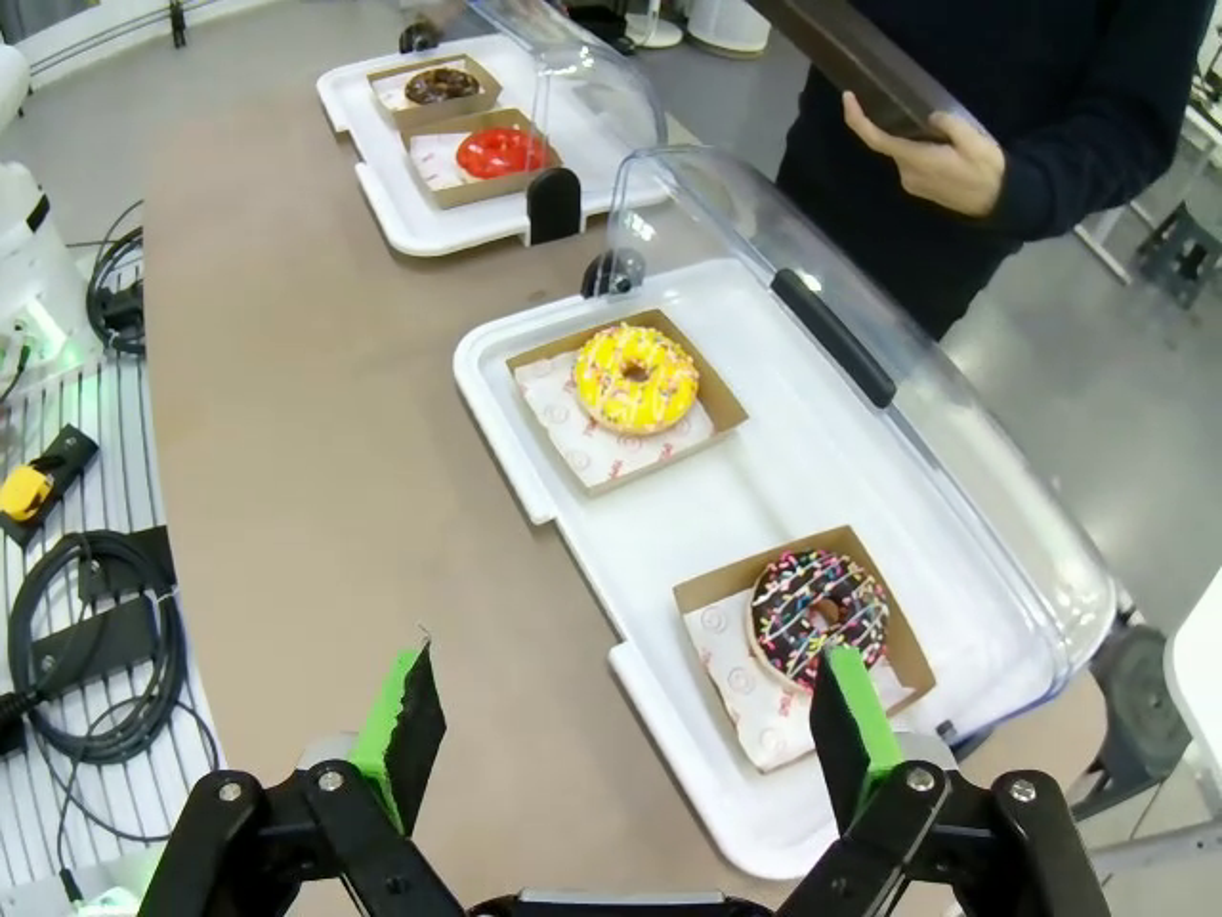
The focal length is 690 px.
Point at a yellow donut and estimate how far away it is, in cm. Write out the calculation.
Pixel: (634, 377)
Edge pixels: (591, 338), (675, 421)
Size in pixels = sqrt((675 - 591)^2 + (421 - 338)^2) = 118 px
Real size: about 9.3 cm
Distance from the camera = focal length * real size / size in pixels = 690 * 9.3 / 118 = 54.4 cm
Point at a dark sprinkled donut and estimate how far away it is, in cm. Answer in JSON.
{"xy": [440, 85], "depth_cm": 74.1}
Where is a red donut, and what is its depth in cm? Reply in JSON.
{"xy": [499, 151], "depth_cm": 66.3}
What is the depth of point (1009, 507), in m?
0.31
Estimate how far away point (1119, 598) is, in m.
1.55
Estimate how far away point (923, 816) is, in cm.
8.1
